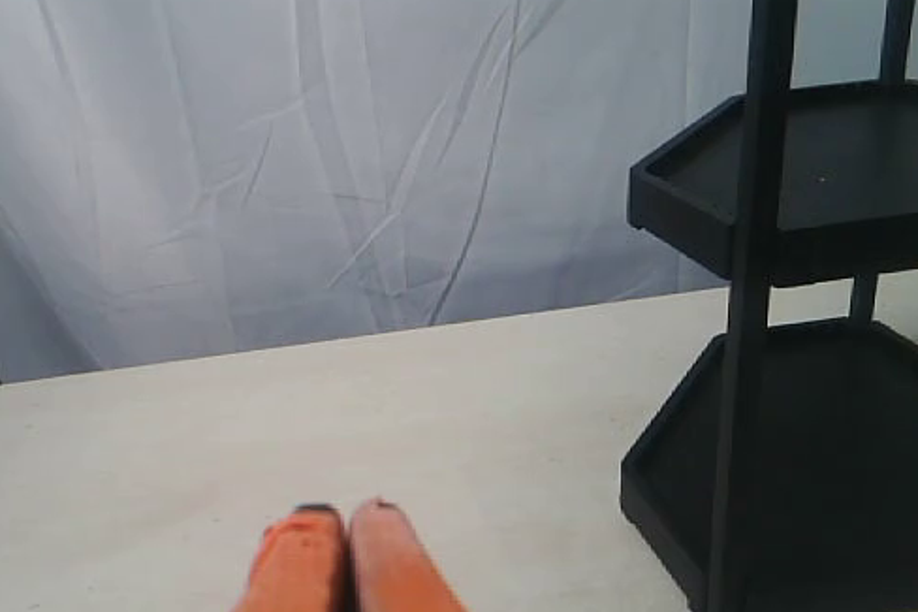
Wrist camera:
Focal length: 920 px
[request] side-to-side offset of the black rack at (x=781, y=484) from fingertips
I need it in millimeters. Use signs: + is right.
[reply] 213
[request] How far forward along the approach axis does the black rack sit relative to the gripper's fingertips (millimeters)?
[reply] 295
